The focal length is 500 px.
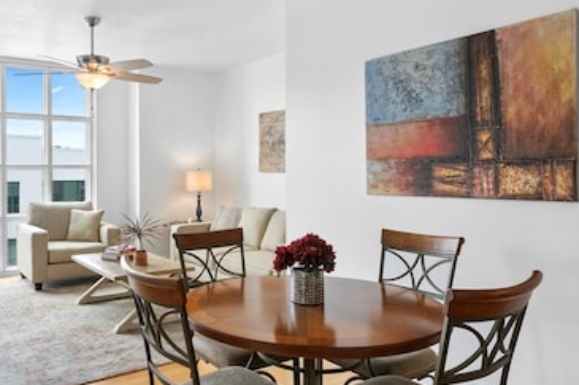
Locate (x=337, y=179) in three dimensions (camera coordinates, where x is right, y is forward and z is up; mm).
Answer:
(319, 3649, 96)

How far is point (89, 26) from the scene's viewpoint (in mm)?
4417

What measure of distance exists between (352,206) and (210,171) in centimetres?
383

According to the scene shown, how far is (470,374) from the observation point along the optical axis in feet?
5.28

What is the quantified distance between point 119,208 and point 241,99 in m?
2.26

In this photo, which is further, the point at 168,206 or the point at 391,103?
the point at 168,206

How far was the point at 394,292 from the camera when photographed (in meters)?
2.36

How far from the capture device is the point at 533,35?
8.52ft

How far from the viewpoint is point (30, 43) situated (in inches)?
197

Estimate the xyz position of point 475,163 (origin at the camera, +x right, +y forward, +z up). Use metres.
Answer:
(0.97, 2.85, 0.16)

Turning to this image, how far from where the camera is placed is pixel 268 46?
5631mm

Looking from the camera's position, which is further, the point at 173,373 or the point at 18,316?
the point at 18,316

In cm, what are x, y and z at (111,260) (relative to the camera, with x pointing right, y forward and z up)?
(-163, 439, -62)

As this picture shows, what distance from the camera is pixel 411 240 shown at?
270 centimetres

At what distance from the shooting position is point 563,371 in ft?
8.59

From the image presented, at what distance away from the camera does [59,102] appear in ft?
20.2

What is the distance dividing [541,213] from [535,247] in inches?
6.9

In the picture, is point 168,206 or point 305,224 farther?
point 168,206

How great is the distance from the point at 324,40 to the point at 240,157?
10.4 ft

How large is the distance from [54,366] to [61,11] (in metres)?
2.89

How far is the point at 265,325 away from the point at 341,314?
1.10 ft

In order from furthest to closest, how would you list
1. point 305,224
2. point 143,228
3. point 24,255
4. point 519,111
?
point 143,228, point 24,255, point 305,224, point 519,111

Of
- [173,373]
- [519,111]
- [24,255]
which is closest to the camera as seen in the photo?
[519,111]
